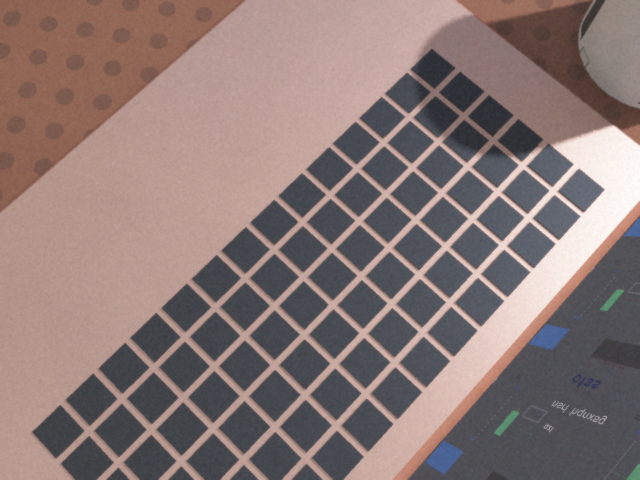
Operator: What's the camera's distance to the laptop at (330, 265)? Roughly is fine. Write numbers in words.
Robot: thirty-five centimetres
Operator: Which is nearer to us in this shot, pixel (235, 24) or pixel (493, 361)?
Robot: pixel (493, 361)
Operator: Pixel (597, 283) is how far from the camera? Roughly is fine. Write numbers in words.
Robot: thirty-three centimetres
